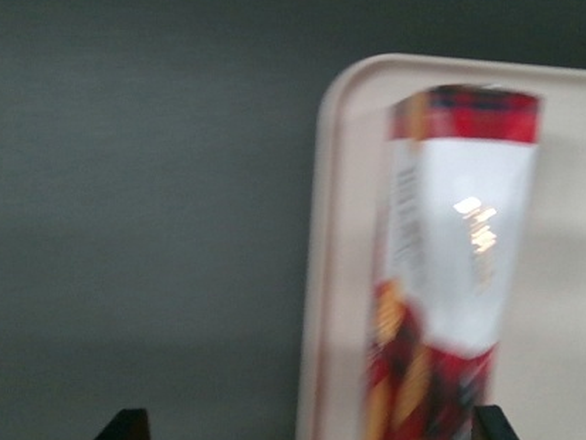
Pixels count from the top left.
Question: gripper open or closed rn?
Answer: Open, fingertips are well apart

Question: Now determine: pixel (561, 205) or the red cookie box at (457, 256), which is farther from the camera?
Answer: pixel (561, 205)

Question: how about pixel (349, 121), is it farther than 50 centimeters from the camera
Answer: no

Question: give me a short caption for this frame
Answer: Red and white package in a cream tray

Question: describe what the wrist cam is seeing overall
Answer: A cream tray with rounded corners sits on a dark grey surface, running off the right side of the frame. A long red and white package with a tartan-like pattern lies in it, blurred and with a bright glare spot. Two dark gripper tips show at the bottom edge.

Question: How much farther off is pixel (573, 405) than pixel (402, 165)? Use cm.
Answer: 9.5 centimeters

